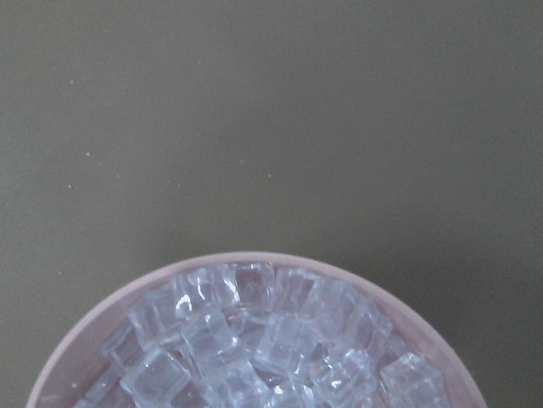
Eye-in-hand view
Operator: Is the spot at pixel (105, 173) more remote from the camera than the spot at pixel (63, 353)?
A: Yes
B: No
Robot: A
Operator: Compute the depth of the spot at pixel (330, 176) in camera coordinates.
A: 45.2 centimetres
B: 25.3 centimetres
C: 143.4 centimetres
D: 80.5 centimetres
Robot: B
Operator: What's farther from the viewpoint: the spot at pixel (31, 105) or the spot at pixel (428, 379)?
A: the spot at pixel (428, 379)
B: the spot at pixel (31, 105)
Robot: B
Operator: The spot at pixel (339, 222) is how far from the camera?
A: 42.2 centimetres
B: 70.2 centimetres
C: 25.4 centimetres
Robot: C
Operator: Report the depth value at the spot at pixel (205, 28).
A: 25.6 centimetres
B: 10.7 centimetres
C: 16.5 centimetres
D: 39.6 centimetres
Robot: A
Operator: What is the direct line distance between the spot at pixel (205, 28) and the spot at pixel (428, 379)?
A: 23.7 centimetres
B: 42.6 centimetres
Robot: A
